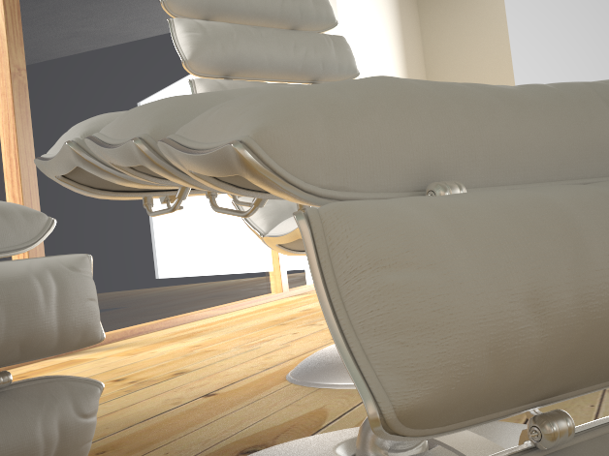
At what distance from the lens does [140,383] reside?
2.00 m

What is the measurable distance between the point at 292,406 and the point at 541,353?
1.10 m

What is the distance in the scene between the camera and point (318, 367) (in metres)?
1.73

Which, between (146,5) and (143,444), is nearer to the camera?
(143,444)

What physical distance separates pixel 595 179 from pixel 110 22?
2.98m

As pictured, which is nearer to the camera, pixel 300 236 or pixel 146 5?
pixel 300 236

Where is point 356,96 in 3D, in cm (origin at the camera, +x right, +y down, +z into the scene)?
(3, -9, 57)

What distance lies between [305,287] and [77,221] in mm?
1945

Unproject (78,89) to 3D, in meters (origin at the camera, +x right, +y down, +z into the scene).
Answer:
(-0.82, -0.51, 3.14)

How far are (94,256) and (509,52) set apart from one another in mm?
4900

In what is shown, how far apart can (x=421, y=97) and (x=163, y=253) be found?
3.03m

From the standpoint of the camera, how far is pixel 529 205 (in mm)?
479

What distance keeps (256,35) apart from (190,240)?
6.01 ft

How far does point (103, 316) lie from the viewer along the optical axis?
3134 millimetres

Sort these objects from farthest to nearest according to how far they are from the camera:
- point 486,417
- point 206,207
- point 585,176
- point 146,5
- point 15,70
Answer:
point 206,207 → point 146,5 → point 15,70 → point 585,176 → point 486,417

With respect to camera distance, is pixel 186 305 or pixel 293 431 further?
pixel 186 305

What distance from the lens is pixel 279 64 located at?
208 centimetres

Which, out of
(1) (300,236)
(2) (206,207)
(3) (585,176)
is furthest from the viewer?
(2) (206,207)

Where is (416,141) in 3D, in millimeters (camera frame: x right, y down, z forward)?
(75, -58, 573)

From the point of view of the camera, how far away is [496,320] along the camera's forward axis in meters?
0.43

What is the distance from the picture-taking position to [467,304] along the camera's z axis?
0.43 m

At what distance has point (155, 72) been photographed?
11.9ft

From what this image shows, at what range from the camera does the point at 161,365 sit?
2.30 metres
